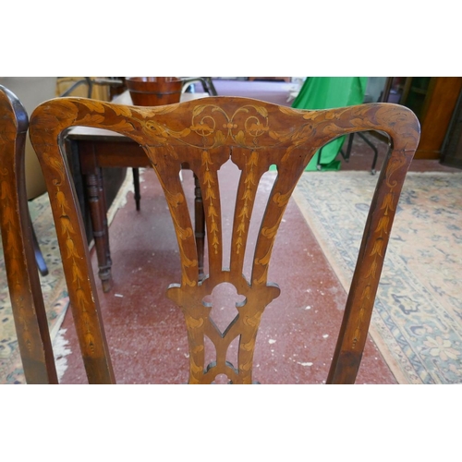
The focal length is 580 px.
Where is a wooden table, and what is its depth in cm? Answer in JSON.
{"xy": [118, 156], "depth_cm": 254.2}
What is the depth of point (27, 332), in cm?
155.1
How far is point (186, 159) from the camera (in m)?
1.424
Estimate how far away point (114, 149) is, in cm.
252.7
